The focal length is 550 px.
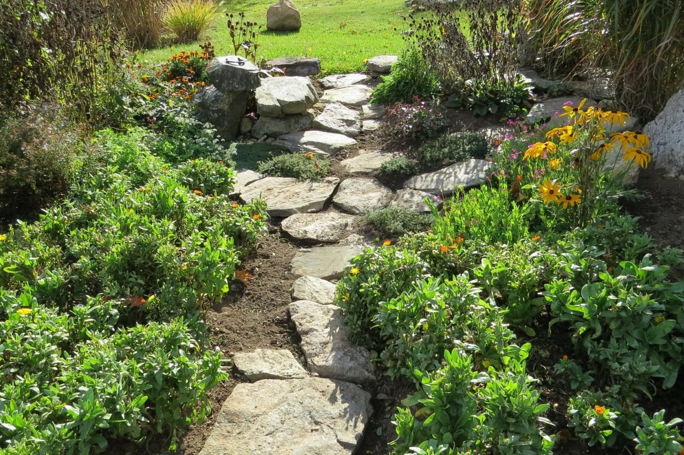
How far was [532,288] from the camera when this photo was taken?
2.82 meters

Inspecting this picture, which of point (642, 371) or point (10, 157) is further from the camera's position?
point (10, 157)

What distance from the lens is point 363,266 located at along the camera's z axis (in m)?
3.18

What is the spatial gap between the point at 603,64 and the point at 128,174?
14.0ft

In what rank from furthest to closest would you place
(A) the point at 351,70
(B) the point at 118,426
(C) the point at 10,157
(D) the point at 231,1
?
(D) the point at 231,1, (A) the point at 351,70, (C) the point at 10,157, (B) the point at 118,426

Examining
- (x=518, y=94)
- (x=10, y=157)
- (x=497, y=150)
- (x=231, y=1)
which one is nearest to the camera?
(x=10, y=157)

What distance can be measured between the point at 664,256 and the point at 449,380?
144 centimetres

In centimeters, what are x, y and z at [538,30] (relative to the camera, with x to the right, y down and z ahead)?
(224, -224, 618)

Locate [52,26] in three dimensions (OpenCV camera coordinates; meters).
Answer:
(-2.80, -1.95, 5.33)

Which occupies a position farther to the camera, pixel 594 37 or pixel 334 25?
pixel 334 25

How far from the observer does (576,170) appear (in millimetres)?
3470

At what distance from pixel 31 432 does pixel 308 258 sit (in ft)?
7.28

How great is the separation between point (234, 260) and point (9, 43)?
3367mm

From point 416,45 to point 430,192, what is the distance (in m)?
3.44

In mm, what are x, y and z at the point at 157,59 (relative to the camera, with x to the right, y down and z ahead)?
(-2911, -2649, 8680)

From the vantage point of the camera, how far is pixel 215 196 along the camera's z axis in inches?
176

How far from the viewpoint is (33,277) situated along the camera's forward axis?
321 cm

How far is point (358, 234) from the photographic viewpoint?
4.32 metres

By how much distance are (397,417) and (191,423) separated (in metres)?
1.01

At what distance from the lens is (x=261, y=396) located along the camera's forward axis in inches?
110

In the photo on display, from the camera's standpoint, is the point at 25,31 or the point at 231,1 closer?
the point at 25,31

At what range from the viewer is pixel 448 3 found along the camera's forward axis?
707cm

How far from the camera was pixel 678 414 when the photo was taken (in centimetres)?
245
